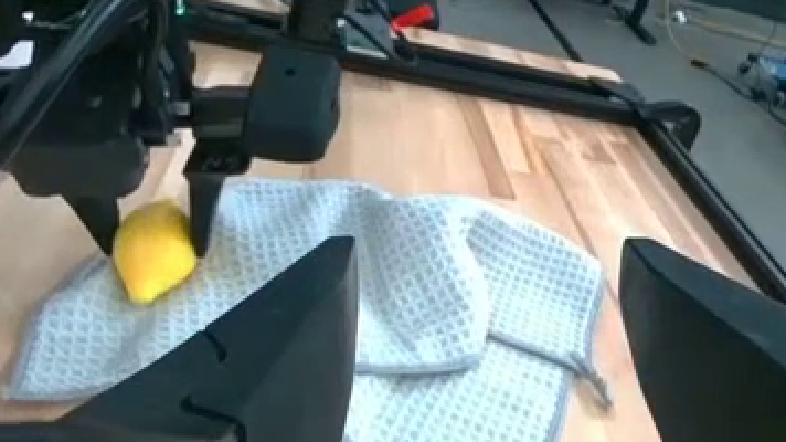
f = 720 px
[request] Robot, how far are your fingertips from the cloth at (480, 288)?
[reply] roughly 32.7 centimetres
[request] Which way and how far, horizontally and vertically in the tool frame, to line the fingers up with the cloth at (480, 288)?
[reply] right by 1.3 centimetres and down by 17.4 centimetres
